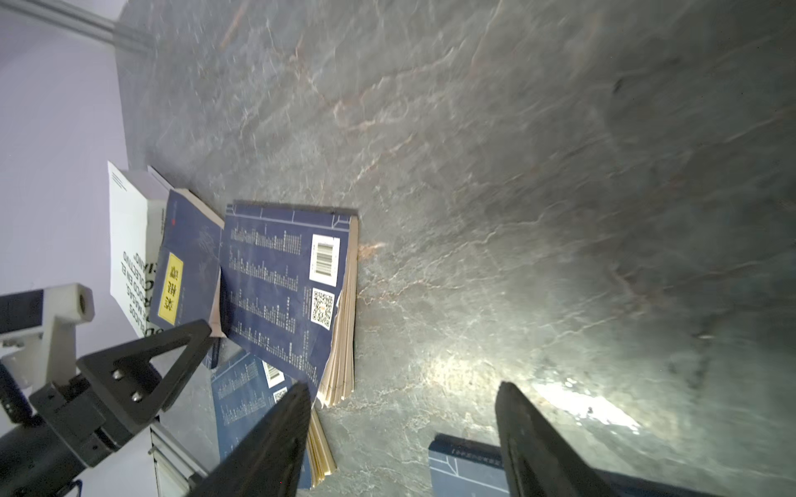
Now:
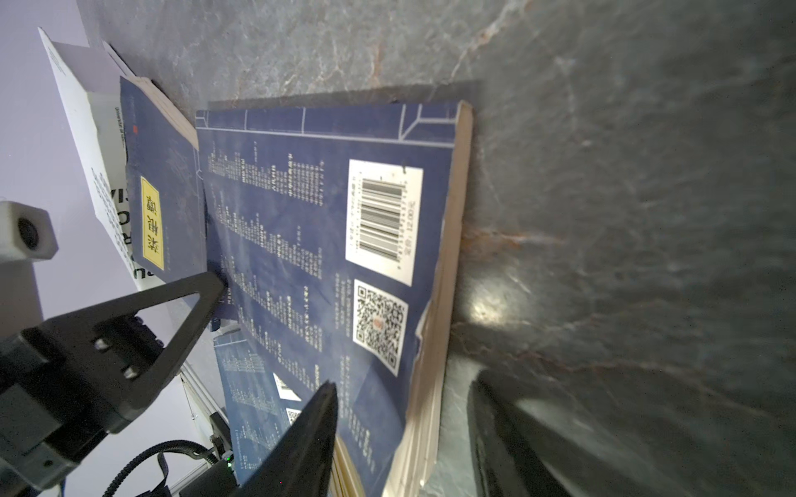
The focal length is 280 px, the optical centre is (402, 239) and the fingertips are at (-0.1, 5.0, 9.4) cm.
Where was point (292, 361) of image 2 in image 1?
[276, 346]
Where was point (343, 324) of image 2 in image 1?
[306, 313]
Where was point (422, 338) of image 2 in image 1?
[339, 306]
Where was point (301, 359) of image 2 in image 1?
[281, 342]
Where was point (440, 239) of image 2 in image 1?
[345, 264]
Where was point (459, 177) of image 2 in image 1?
[353, 240]
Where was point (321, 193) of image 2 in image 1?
[299, 249]
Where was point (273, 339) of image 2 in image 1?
[264, 336]
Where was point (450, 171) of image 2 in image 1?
[348, 240]
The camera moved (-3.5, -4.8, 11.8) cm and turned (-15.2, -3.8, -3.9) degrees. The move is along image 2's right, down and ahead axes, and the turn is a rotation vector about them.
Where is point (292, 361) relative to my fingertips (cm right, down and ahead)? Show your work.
Match in image 1: (276, 346)
Lens distortion: small
With the camera's turn undone = (276, 346) rotated by (15.2, 3.8, 3.9) degrees = (300, 258)
Disparity in y = 258 - 361 = -103 px
Pixels from centre = 258 - 239 = 19 px
Depth = (focal length · move down - pixels from centre · move ahead) / disparity = (280 · (-4.8) - 19 · 11.8) / (-103) = (-1344 - 224.2) / (-103) = -1568.2 / (-103) = 15.2 cm
Right of the camera ≈ -5.9 cm
Down from the camera ≈ 6.2 cm
From the fingertips = (right, down, depth) - fingertips = (-5.9, 6.2, 15.2) - (-0.1, 5.0, 9.4) = (-5.8, 1.2, 5.8) cm
Is that point where the fingertips would close? no
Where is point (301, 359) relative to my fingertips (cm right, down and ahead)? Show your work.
Match in image 1: (281, 342)
Lens distortion: small
With the camera's turn undone = (281, 342) rotated by (15.2, 3.8, 3.9) degrees = (305, 255)
Disparity in y = 255 - 359 = -104 px
Pixels from centre = 255 - 239 = 16 px
Depth = (focal length · move down - pixels from centre · move ahead) / disparity = (280 · (-4.8) - 16 · 11.8) / (-104) = (-1344 - 188.8) / (-104) = -1532.8 / (-104) = 14.7 cm
Right of the camera ≈ -5.3 cm
Down from the camera ≈ 5.9 cm
From the fingertips = (right, down, depth) - fingertips = (-5.3, 5.9, 14.7) - (-0.1, 5.0, 9.4) = (-5.2, 0.9, 5.3) cm
Is that point where the fingertips would close? no
